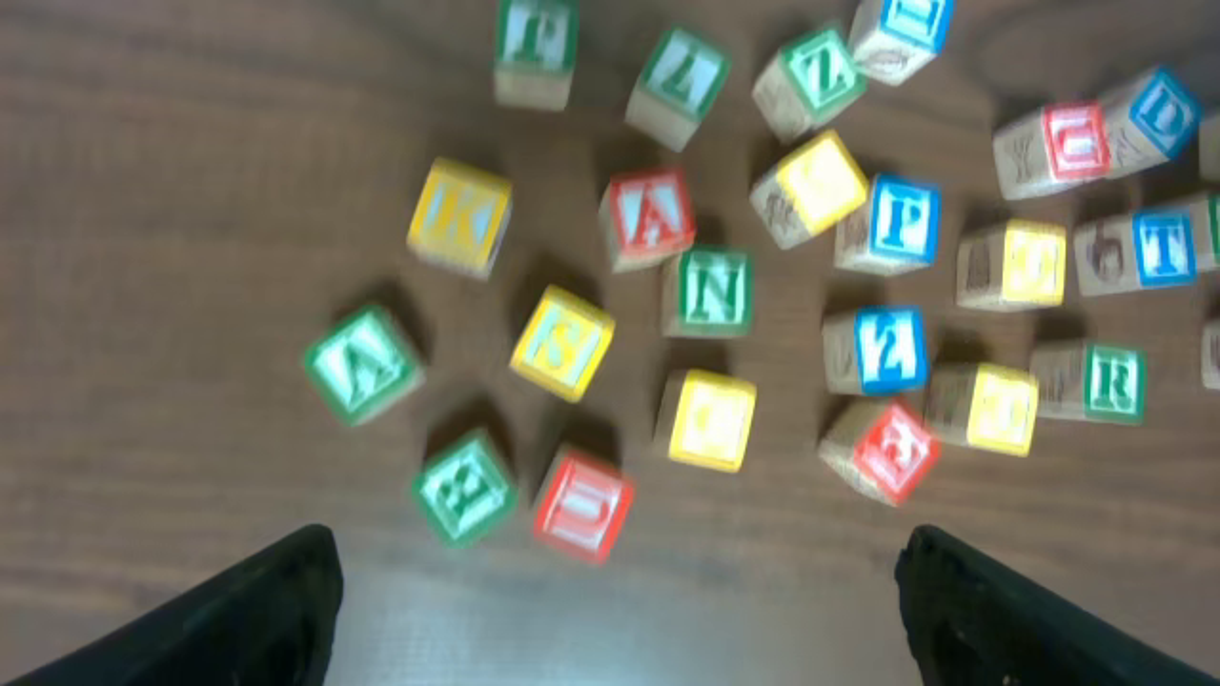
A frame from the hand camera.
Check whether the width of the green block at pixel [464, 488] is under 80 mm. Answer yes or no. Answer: yes
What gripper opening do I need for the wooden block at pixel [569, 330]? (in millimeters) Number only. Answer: 31
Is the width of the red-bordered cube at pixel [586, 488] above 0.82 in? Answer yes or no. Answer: yes
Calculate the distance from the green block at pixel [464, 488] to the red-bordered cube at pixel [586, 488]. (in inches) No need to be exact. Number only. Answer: 2
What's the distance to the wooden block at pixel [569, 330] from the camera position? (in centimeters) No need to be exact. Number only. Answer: 23
